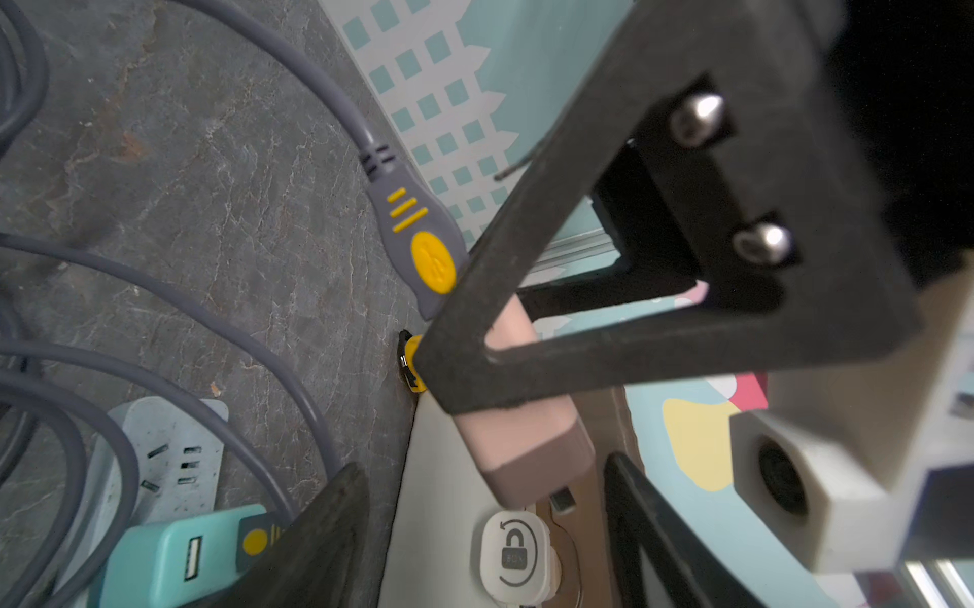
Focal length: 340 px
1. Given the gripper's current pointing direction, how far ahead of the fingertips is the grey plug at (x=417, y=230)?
The approach-axis offset between the TCP and the grey plug at (x=417, y=230) is 12 mm.
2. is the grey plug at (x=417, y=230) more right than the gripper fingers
no
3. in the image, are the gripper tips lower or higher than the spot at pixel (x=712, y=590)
The gripper tips are higher in the image.
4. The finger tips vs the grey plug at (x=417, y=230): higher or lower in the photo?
The finger tips are lower in the photo.
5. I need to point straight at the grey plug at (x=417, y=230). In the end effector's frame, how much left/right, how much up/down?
Aligning the claw with the grey plug at (x=417, y=230) in gripper coordinates takes 15 mm to the left and 65 mm up.
